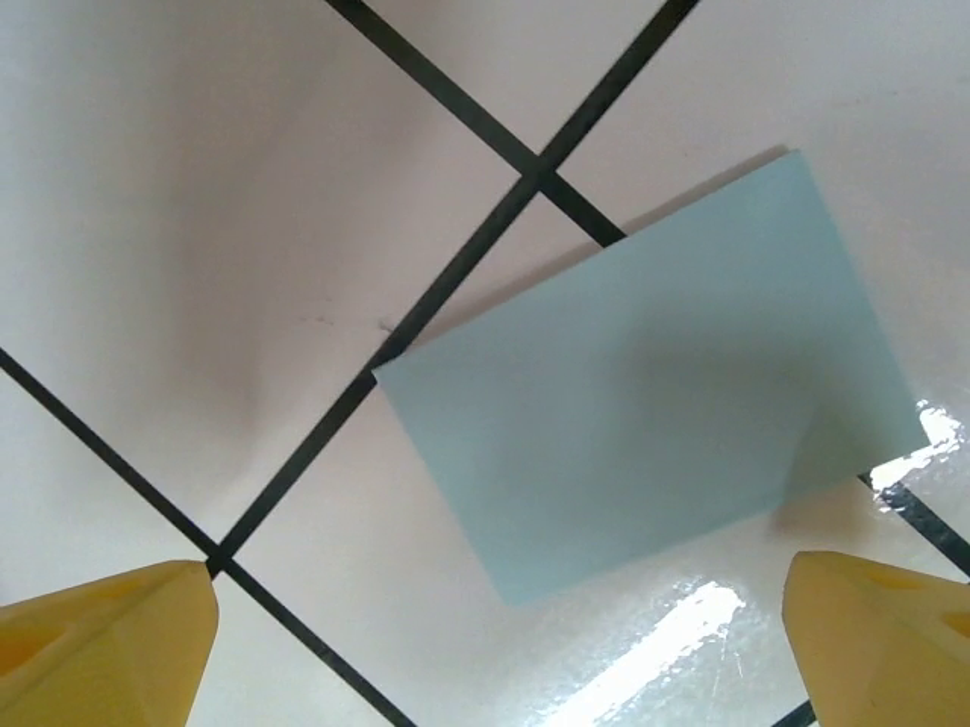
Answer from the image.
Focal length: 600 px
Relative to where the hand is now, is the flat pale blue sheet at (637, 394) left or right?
Right

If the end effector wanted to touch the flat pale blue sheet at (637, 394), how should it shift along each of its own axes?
Right by 0.9 inches; up by 0.9 inches; forward by 0.9 inches

